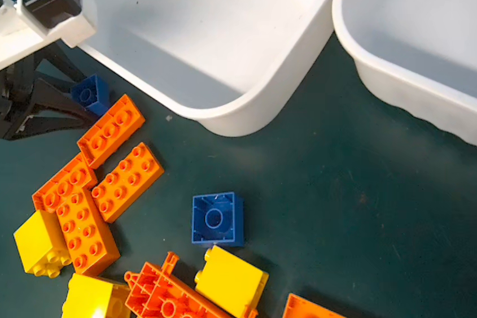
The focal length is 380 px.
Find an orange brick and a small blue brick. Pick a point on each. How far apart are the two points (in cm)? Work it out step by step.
Orange brick: at (110, 126), depth ≈ 35.3 cm
Small blue brick: at (92, 91), depth ≈ 38.2 cm
Offset in the image plane ≈ 4.2 cm
Depth offset = 38.2 - 35.3 = 2.9 cm
Total distance = √(offset in the image plane² + depth offset²) = √(4.2² + 2.9²) = 5.1 cm
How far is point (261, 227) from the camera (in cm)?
26.8
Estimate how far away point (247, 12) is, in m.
0.334
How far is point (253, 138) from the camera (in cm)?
29.3
